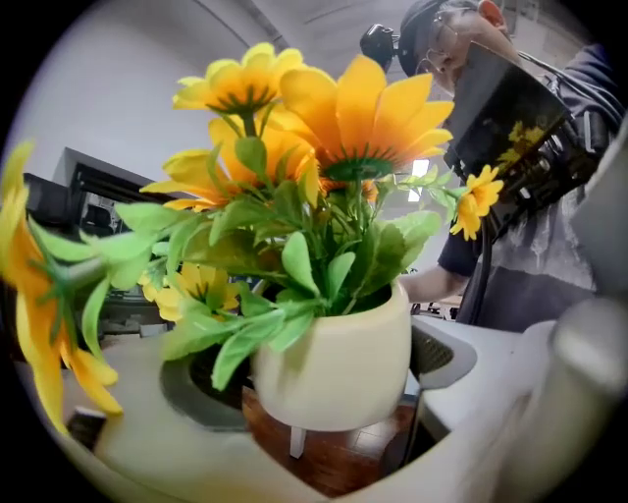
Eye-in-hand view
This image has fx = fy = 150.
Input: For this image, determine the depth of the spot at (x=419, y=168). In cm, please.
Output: 154.1 cm from the camera.
